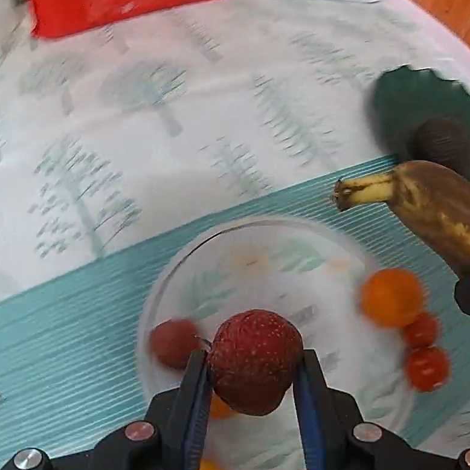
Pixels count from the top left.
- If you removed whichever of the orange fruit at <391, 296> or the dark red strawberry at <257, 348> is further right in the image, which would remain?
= the dark red strawberry
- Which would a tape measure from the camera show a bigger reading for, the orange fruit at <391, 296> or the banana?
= the orange fruit
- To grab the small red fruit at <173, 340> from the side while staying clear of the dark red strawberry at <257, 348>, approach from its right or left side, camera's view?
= left
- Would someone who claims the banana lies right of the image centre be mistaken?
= no
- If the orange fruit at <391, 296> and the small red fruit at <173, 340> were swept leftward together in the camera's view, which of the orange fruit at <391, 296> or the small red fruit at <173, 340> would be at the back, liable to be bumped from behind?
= the orange fruit
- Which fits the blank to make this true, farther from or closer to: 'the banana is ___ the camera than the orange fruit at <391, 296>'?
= closer to
